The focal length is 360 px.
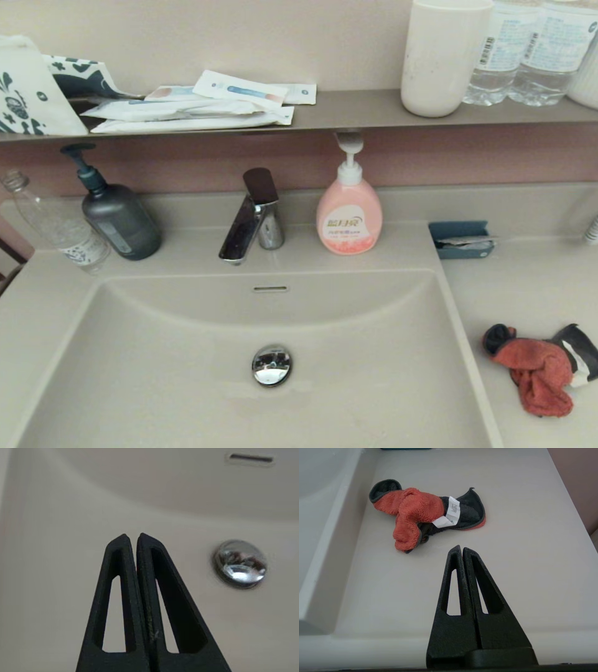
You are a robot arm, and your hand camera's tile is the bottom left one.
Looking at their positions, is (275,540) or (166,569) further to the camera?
(275,540)

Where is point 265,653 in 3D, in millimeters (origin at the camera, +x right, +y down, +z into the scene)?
(132, 109, 426)

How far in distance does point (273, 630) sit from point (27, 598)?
0.29 m

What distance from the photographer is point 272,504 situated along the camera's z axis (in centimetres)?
52.2

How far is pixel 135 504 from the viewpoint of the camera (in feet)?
1.59

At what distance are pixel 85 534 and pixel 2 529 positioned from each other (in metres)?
0.15

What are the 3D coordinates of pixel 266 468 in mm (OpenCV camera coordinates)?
(152, -121, 487)

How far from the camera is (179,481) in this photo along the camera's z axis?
18.82 inches

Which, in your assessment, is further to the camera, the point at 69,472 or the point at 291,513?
the point at 291,513

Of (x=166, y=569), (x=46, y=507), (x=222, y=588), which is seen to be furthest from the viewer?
(x=222, y=588)

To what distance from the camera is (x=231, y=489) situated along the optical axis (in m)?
0.50

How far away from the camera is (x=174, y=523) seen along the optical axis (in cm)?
50.0

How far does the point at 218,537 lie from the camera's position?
1.670ft

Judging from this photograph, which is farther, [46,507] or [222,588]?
[222,588]

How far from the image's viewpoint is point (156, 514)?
496 mm

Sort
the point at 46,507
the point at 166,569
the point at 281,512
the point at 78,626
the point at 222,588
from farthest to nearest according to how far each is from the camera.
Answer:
the point at 281,512, the point at 222,588, the point at 46,507, the point at 78,626, the point at 166,569

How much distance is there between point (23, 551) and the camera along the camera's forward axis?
0.33 metres

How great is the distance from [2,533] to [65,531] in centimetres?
13.3

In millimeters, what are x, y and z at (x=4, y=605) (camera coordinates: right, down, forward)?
(-123, 38, 282)

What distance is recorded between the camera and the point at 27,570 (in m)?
0.34

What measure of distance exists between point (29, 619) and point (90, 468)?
0.21 m

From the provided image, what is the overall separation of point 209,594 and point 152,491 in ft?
0.51

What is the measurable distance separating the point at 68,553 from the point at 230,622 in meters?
0.21
